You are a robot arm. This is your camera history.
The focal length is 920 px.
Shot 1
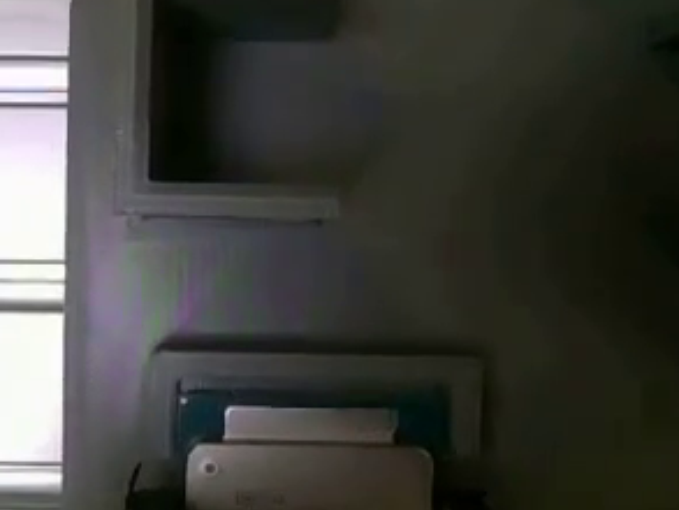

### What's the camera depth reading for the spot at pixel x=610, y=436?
179 mm

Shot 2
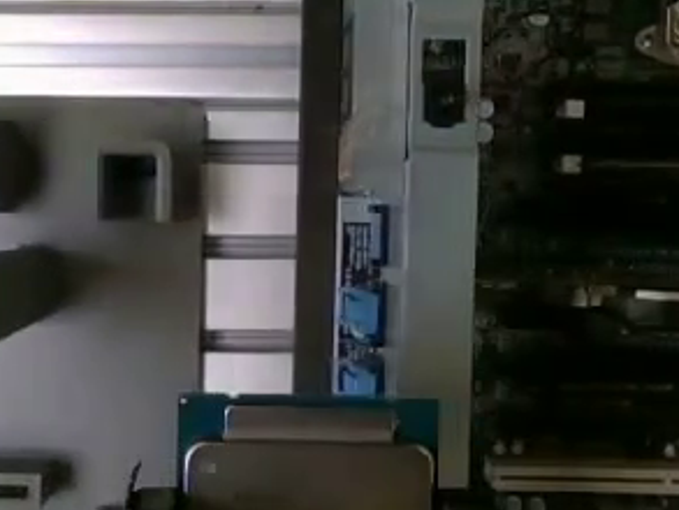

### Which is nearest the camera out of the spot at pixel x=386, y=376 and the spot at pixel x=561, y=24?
The spot at pixel x=386, y=376

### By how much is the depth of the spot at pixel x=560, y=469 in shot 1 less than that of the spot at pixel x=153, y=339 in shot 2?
195 mm

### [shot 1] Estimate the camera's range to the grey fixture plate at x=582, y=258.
177 mm

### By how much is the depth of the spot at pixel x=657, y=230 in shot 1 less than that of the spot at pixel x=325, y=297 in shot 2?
189 mm

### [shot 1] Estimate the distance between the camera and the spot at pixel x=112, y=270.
167 mm

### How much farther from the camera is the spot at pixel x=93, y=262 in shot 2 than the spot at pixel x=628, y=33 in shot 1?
192 mm

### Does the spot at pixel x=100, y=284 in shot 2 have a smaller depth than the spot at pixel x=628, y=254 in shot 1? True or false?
False

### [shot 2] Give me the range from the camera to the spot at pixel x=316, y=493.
157 mm

